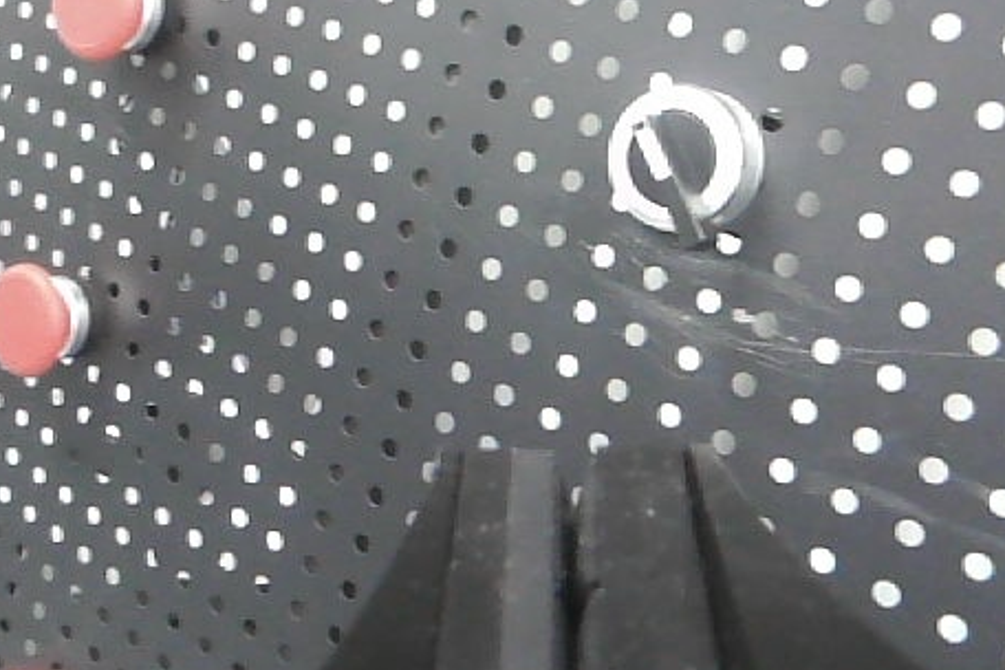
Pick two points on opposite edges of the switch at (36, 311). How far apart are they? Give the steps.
Physical span: about 3.9 cm
Edges: (36, 265), (36, 375)
Apparent span = 375 - 265 = 110 px
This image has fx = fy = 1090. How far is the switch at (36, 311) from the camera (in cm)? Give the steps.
Depth = focal length * physical span / apparent span = 1090 * 3.9 / 110 = 38.6 cm
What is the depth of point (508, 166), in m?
0.315
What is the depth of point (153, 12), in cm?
36.4
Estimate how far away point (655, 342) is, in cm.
29.4
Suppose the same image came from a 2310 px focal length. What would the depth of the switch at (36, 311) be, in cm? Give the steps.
Depth = focal length * physical span / apparent span = 2310 * 3.9 / 110 = 81.9 cm
